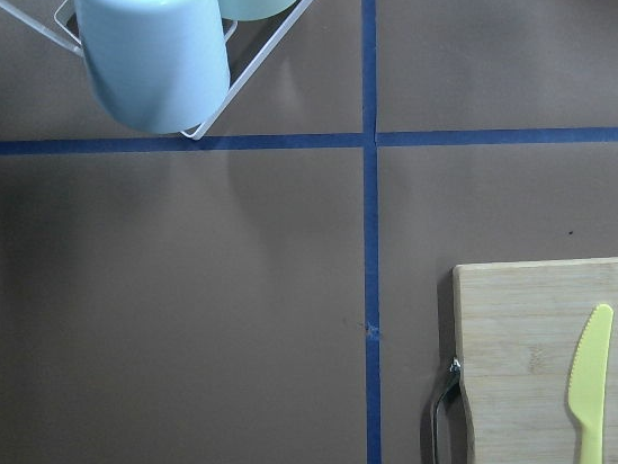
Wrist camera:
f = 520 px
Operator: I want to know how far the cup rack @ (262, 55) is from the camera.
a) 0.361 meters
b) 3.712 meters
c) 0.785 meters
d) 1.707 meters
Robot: a
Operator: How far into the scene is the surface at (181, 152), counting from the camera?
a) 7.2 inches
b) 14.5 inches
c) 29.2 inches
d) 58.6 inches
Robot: b
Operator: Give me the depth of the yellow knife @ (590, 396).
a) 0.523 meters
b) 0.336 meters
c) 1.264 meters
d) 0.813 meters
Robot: b
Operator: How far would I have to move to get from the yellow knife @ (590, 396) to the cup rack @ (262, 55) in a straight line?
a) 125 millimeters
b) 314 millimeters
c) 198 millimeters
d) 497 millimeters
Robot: b
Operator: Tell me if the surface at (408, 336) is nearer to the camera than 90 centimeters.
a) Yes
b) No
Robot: a
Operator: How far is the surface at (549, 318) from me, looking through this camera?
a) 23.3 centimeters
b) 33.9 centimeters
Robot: b
